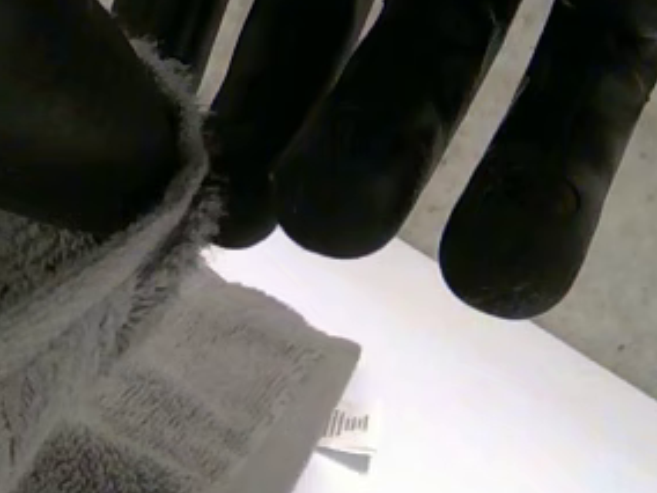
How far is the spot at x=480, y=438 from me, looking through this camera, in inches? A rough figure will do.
19

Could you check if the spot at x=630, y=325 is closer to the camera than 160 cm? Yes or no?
Yes.

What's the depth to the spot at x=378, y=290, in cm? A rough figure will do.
59

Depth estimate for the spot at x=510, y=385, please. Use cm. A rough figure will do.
56

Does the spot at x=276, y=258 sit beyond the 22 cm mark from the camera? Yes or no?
Yes.

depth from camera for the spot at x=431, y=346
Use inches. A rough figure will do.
22

